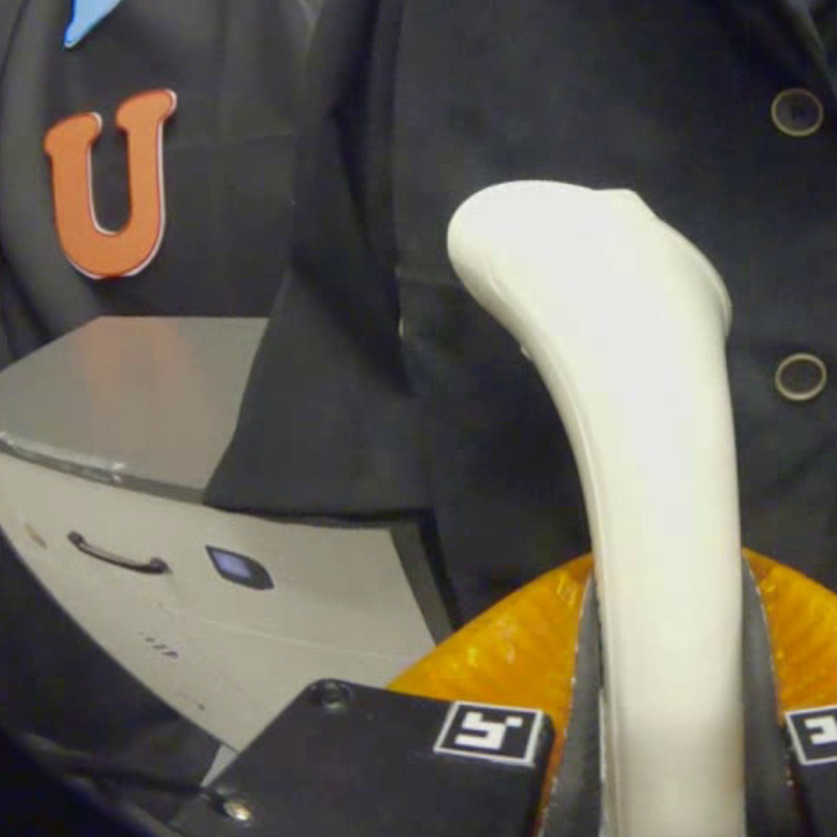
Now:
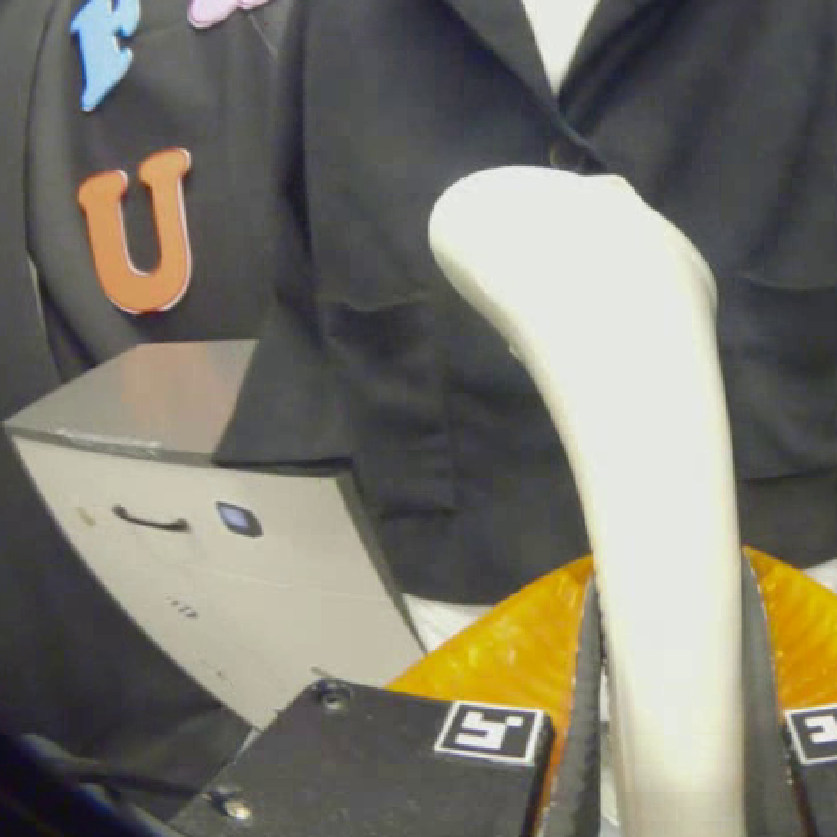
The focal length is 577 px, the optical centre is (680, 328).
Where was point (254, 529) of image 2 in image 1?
[260, 580]
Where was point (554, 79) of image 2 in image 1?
[804, 12]
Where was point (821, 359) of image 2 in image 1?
out of view
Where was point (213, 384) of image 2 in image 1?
[191, 382]
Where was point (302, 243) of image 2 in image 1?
[352, 193]
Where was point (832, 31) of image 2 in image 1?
out of view
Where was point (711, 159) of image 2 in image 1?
out of view
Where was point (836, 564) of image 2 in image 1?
out of view
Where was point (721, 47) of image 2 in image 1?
out of view
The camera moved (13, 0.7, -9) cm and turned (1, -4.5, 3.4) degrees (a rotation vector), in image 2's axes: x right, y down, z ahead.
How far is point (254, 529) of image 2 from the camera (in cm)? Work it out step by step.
In image 1: (260, 580)
Lens distortion: too large to triangulate
Depth by eye ≈ 34.7 cm
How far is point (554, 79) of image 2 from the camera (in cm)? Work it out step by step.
In image 1: (804, 12)
Lens distortion: too large to triangulate
Depth by eye ≈ 30.1 cm
